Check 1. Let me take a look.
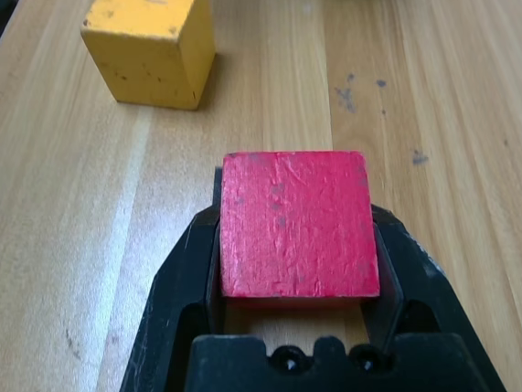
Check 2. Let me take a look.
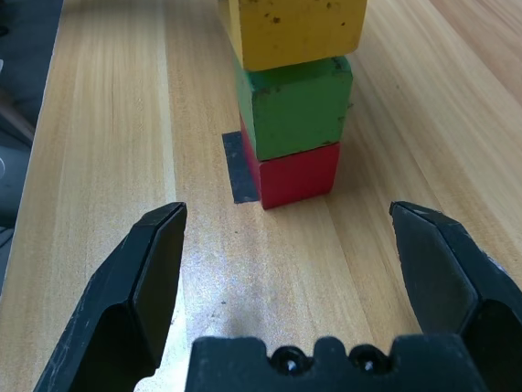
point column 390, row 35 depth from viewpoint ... 27.7 cm
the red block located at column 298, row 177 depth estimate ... 18.0 cm
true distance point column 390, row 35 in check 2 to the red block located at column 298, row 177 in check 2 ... 16.9 cm
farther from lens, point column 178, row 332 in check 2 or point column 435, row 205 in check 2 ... point column 435, row 205 in check 2
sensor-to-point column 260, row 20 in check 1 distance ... 19.3 cm
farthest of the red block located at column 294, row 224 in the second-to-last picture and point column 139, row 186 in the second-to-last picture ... point column 139, row 186 in the second-to-last picture
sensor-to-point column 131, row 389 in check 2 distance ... 8.7 cm
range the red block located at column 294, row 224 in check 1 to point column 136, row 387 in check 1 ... 5.4 cm
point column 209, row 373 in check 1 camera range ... 5.7 cm
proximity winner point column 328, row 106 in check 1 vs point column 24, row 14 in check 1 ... point column 328, row 106 in check 1
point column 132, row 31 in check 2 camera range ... 29.4 cm
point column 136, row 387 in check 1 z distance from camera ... 6.5 cm
